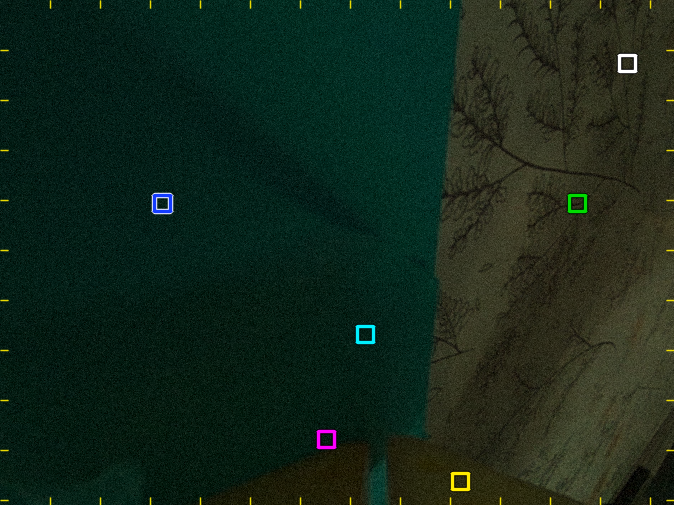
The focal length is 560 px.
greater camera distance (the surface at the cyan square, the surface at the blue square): the surface at the cyan square
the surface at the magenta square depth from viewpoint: 8.5cm
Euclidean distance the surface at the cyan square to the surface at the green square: 7.7cm
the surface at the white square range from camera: 12.4cm
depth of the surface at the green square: 13.2cm
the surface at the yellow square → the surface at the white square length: 10.3cm
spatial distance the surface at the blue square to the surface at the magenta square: 4.9cm
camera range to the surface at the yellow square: 7.3cm
